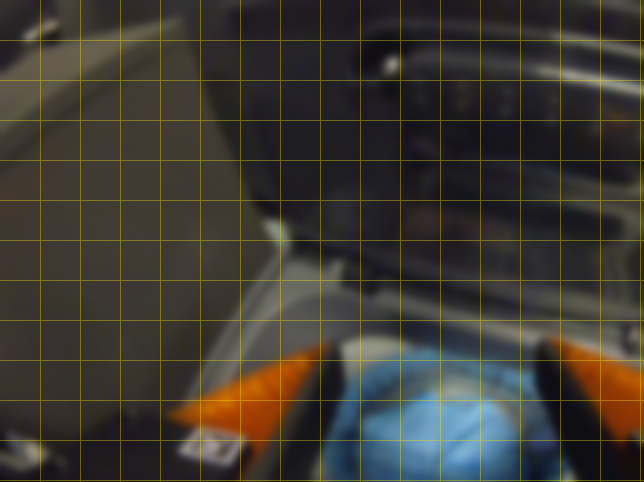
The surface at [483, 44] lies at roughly 12.2 cm from the camera.
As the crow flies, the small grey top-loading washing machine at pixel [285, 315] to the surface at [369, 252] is 8.8 cm.
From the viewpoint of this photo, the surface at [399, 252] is 26.4 cm away.
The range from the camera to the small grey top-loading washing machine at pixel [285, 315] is 30.3 cm.
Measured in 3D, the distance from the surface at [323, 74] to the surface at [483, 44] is 8.4 cm.
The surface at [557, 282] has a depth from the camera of 22.0 cm.
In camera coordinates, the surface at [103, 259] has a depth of 21.7 cm.
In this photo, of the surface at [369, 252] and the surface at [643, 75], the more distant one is the surface at [369, 252].
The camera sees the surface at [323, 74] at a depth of 18.0 cm.
